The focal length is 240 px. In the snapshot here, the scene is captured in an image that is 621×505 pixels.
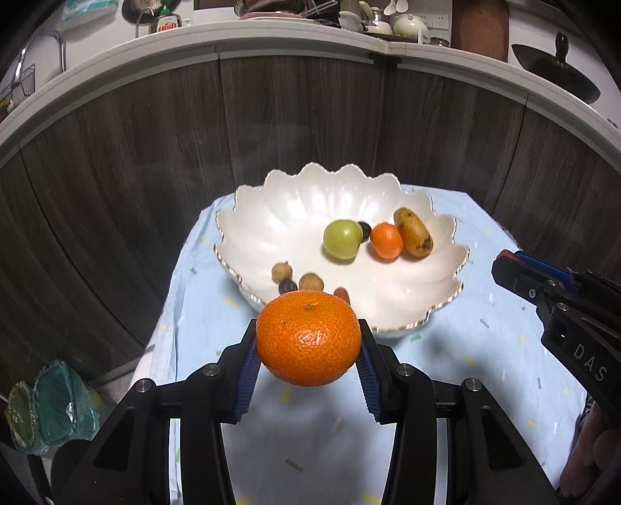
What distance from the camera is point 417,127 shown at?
19.53 inches

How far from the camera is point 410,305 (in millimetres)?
231

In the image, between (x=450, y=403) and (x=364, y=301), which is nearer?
(x=450, y=403)

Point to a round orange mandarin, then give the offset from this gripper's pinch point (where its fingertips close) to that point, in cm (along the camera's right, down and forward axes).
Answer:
(307,344), offset (0.0, -0.5, -4.5)

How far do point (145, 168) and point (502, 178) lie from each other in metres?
0.716

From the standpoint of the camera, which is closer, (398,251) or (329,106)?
(398,251)

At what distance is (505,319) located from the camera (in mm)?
224

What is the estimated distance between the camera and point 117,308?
1.416 ft

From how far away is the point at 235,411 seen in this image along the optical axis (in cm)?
6.3

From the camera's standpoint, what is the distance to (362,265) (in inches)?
11.28

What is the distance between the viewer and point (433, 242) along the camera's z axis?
0.902 feet

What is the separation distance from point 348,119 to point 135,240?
56.6 cm

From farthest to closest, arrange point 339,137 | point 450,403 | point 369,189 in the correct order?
point 339,137 > point 369,189 > point 450,403

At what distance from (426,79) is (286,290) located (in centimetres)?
58.3

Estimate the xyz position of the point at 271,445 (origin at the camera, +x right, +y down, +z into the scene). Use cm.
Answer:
(-2.9, 14.6, 15.0)

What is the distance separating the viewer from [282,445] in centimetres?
15.0

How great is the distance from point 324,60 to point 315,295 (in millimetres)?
534

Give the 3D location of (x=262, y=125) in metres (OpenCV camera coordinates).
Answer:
(-0.090, -0.277, 0.416)
